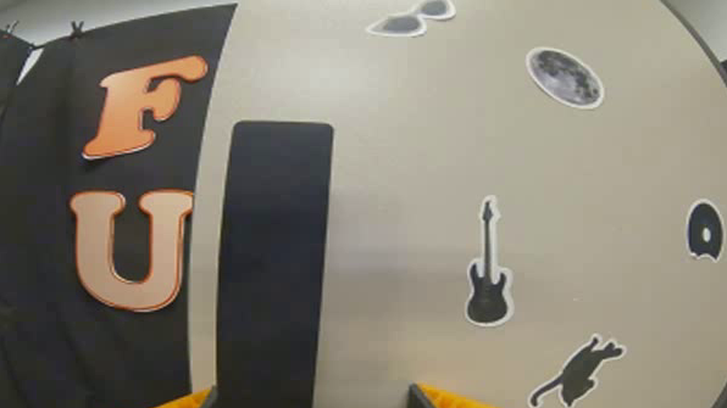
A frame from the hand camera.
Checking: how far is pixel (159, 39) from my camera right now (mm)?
around 673mm
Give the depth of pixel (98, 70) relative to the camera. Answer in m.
around 0.625m
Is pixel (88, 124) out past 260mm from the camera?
yes
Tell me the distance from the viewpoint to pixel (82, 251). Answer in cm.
around 56.6cm
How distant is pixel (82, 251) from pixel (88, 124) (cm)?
around 28.9cm
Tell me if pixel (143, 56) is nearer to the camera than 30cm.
no
